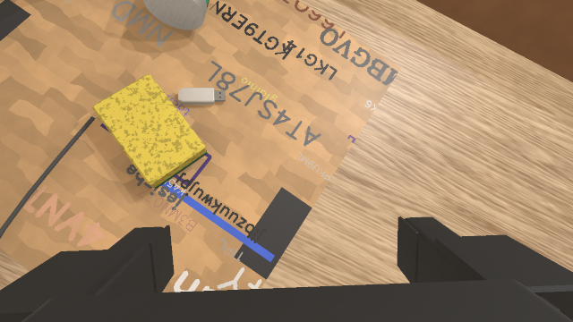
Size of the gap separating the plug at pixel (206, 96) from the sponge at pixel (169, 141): 0.009 m
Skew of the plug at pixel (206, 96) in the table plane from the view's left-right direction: 4°
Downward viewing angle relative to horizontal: 73°
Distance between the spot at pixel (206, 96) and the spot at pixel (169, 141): 0.068 m
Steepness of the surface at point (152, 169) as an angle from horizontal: 0°
